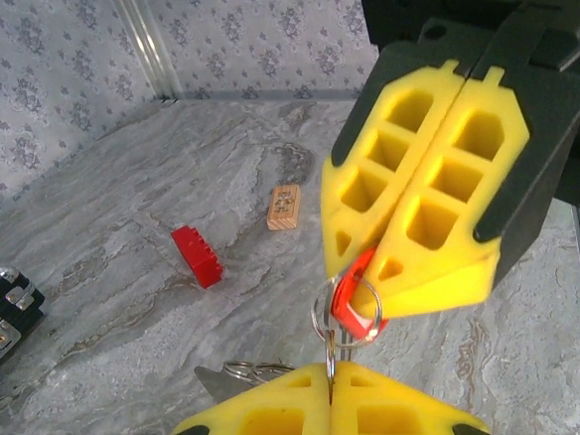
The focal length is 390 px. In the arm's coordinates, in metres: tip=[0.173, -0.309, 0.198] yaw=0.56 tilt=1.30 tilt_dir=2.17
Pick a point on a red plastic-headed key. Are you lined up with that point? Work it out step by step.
Red plastic-headed key: at (351, 298)
Where the gripper would land if lowered vertically: below the image
Error right in the image ≈ 0.008 m
Error up in the image ≈ 0.016 m
Image right, in the arm's axes = (cos(yaw), sin(yaw)) = (cos(0.56), sin(0.56)) = (0.847, 0.531)
Image up, in the arm's axes = (-sin(yaw), cos(yaw)) = (-0.531, 0.847)
Move = error right × image right + error up × image up = 0.008 × (0.847, 0.531) + 0.016 × (-0.531, 0.847) = (-0.002, 0.018) m
New position = tip + move = (0.173, -0.309) + (-0.002, 0.018) = (0.171, -0.291) m
Length of the move = √((-0.002)² + 0.018²) = 0.018 m
Lined up (within 0.02 m)? 0.018 < 0.02, so yes
